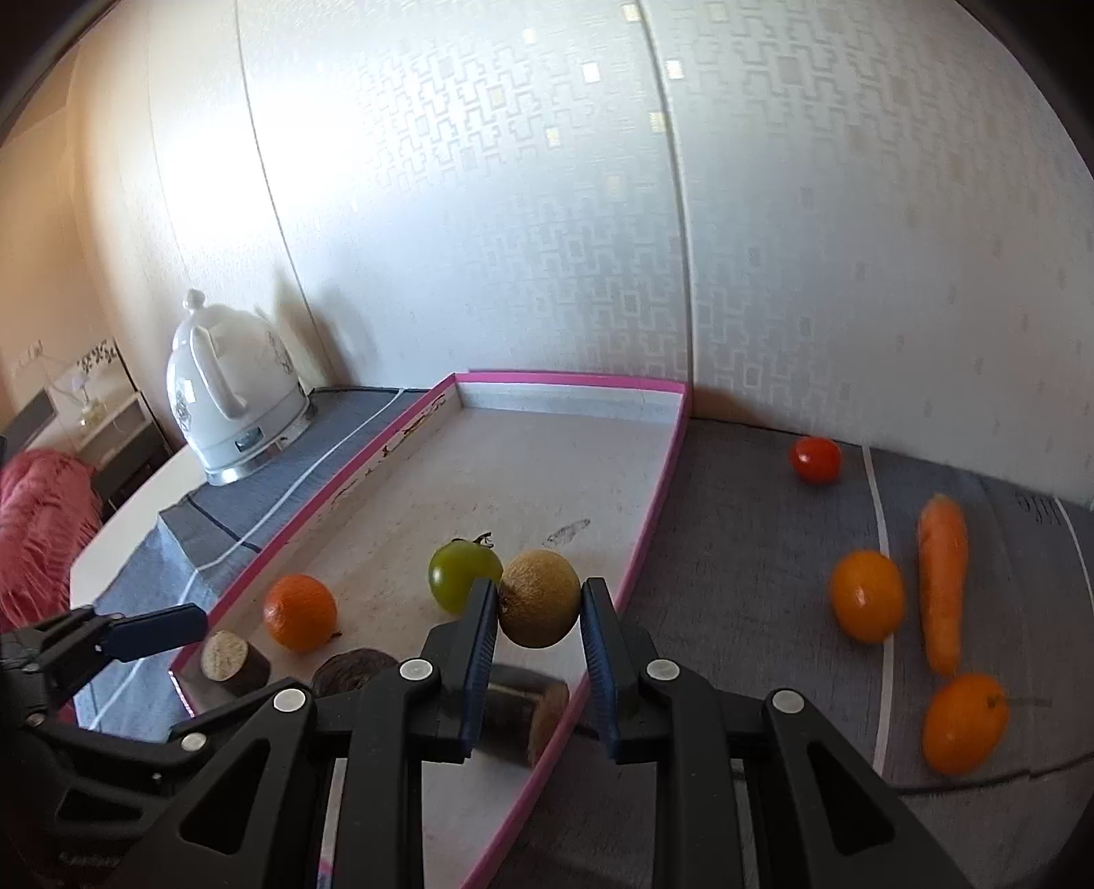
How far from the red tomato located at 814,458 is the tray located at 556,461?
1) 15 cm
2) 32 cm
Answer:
1) 15 cm
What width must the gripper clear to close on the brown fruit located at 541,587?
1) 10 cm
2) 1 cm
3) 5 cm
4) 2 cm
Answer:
4) 2 cm
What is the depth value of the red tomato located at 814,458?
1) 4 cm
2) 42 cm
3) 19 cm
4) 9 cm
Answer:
3) 19 cm
